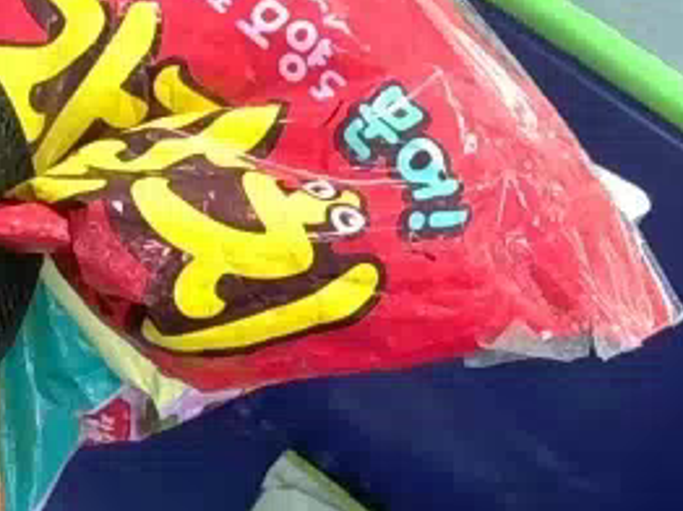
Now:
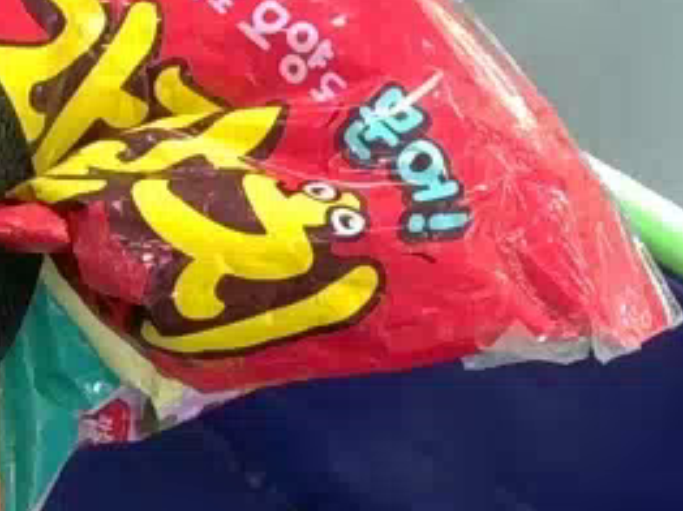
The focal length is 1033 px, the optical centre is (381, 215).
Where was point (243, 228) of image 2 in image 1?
moved
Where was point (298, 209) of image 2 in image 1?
moved
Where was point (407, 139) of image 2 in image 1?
moved
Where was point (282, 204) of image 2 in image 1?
moved
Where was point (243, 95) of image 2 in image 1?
moved
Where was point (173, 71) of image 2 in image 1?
moved
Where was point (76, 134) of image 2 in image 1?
moved
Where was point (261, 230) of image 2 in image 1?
moved
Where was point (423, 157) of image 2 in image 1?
moved
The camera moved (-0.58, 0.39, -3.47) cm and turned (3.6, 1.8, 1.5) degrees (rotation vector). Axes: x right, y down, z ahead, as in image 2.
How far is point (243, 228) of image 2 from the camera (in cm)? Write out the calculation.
Match in image 1: it moved, so can't triangulate
Estimated depth ≈ 15.8 cm
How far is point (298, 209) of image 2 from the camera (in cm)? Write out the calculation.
Match in image 1: it moved, so can't triangulate
Estimated depth ≈ 15.9 cm
